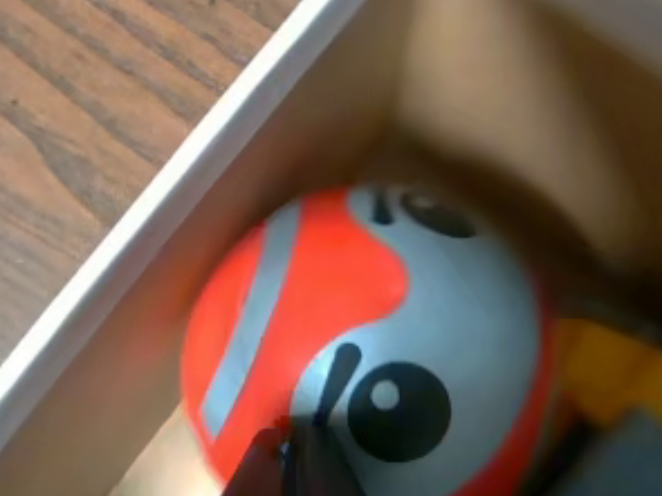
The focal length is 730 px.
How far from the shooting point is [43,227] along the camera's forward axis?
18.3 cm

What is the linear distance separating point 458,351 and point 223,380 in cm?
3.3

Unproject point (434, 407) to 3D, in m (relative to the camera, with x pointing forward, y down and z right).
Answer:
(0.097, 0.021, 0.013)

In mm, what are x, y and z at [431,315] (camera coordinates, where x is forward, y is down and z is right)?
(99, 9, 13)

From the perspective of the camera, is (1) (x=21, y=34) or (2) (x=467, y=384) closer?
(2) (x=467, y=384)

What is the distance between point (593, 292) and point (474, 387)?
81 millimetres

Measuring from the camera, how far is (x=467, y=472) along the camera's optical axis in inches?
3.86

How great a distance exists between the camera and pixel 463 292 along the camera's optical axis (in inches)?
3.98

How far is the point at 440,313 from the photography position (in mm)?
99

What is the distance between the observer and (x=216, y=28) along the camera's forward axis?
19.0 centimetres

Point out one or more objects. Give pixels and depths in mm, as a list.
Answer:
- orange-and-grey ball (362, 344): 98 mm

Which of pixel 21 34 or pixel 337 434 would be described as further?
pixel 21 34

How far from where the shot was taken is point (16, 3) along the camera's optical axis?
7.57 inches

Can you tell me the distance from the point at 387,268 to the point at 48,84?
12.9 cm

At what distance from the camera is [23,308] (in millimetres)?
179

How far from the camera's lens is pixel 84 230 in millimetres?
182

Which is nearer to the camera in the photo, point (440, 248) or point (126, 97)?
point (440, 248)

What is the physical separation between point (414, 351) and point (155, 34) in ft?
0.42
